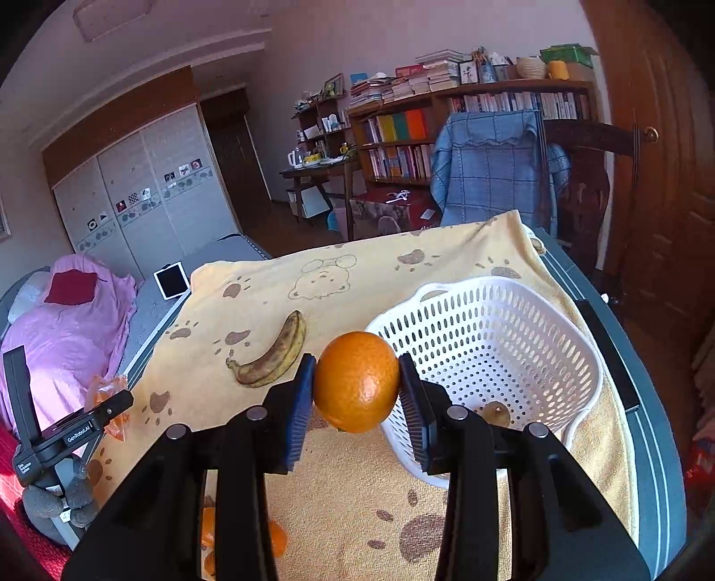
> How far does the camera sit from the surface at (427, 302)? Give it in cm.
24.6 centimeters
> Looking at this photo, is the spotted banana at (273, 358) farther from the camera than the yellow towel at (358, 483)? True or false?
True
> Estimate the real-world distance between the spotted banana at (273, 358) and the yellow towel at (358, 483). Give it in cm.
16.4 centimeters
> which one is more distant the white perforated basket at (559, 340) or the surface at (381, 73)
The surface at (381, 73)
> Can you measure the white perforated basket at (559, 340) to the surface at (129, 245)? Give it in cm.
407.2 centimeters
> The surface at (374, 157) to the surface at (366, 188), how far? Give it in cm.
28.6 centimeters
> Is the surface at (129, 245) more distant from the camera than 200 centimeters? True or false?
True
